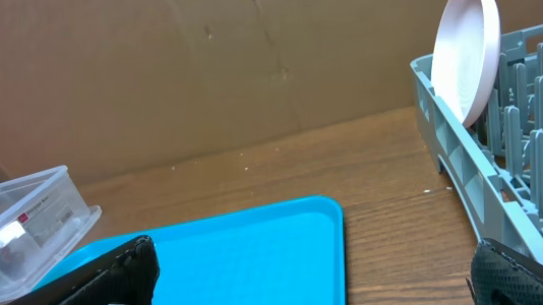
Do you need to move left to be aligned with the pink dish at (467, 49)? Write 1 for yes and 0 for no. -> 0
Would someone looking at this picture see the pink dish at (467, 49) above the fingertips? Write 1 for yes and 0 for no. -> 1
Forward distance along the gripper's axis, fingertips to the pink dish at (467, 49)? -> 0.359 metres
